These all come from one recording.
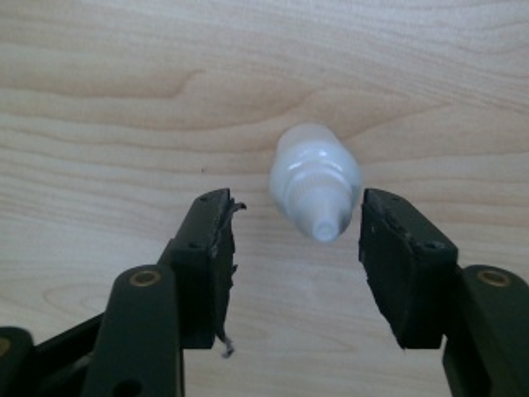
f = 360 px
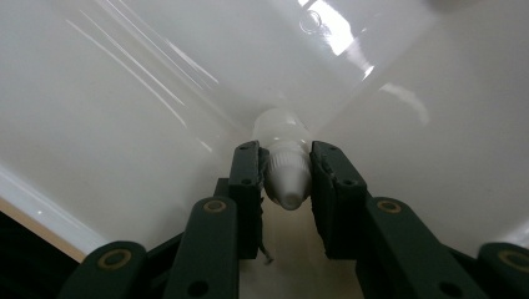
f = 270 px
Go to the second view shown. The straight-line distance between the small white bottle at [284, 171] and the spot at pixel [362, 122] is 10 centimeters.
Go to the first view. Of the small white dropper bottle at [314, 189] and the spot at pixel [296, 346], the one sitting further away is the spot at pixel [296, 346].
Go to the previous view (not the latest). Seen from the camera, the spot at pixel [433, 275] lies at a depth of 7 centimeters.
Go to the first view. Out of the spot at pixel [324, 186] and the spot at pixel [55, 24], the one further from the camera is the spot at pixel [55, 24].
